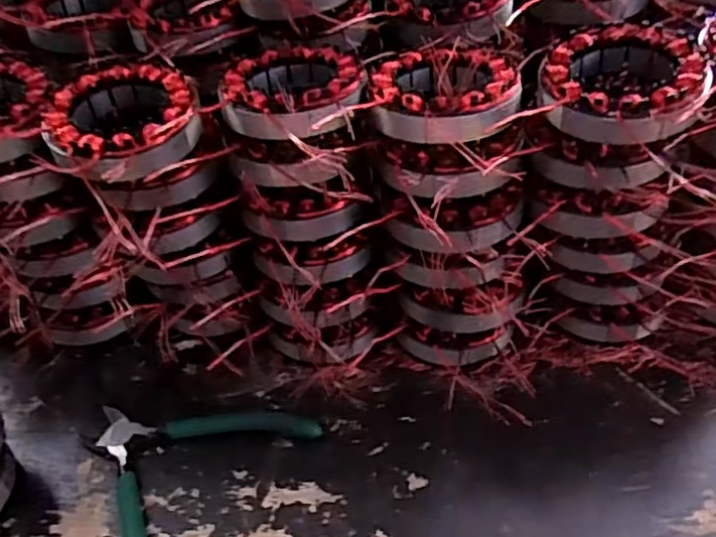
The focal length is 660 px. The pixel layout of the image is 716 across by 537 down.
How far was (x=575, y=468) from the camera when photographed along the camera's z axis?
15.54 inches

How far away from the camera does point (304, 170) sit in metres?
0.386

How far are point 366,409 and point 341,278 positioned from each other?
89 millimetres

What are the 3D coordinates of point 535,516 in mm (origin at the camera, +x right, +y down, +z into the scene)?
(101, 141, 374)

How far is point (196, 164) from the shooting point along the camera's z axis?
39.5 cm

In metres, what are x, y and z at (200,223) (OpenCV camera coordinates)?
(-0.100, -0.029, 0.419)

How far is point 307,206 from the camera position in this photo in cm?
39.9

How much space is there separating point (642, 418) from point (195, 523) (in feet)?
0.921

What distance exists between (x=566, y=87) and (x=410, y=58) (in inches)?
3.80

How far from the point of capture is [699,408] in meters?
0.416

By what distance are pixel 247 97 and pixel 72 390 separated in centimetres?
24.6

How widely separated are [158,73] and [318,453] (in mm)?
253

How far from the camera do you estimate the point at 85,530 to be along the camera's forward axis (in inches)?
15.07

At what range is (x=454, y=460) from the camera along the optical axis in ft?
1.313

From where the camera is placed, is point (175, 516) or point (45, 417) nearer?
point (175, 516)

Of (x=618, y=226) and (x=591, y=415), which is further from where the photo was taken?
(x=591, y=415)

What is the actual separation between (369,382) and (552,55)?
9.45 inches

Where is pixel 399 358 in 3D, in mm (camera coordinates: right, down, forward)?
(29, 64, 467)

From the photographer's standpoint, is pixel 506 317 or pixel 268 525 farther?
pixel 506 317

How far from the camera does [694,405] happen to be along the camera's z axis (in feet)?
1.370

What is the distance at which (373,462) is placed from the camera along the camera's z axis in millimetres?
403
